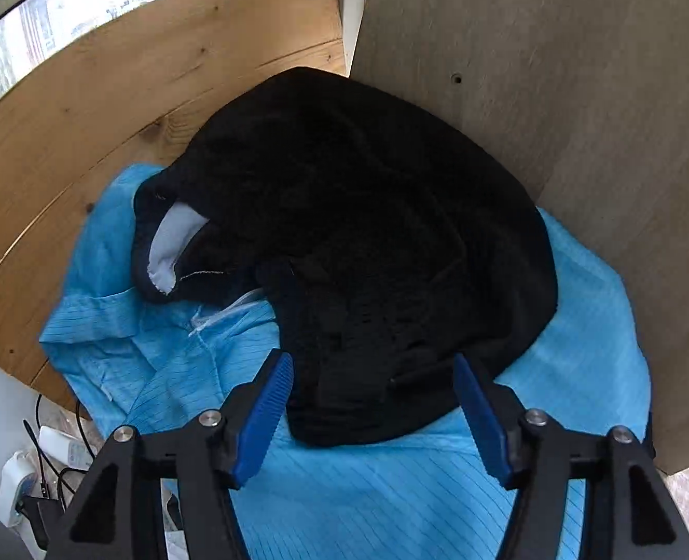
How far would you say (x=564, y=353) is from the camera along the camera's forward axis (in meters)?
0.118

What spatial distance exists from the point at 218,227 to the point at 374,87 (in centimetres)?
14.7

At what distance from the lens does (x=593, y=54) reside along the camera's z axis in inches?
3.79

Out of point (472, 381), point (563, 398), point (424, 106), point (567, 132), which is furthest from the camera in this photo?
point (424, 106)

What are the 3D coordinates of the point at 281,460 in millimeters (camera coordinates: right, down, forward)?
(-30, 82, 126)

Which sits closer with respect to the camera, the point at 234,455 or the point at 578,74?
the point at 234,455

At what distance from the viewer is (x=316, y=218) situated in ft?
0.669

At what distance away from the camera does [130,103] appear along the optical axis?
156mm

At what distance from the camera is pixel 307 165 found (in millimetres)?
210

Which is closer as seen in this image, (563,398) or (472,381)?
(472,381)

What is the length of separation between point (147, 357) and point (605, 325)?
29.3 centimetres

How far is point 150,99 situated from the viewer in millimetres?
167

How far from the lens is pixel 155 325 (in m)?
0.220

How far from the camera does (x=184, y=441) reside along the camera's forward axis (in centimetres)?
6.6

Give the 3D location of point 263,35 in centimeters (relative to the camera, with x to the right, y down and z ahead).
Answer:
(-7.2, -19.9, 19.9)

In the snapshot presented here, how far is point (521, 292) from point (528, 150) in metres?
0.091

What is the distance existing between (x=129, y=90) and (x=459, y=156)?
22.4cm
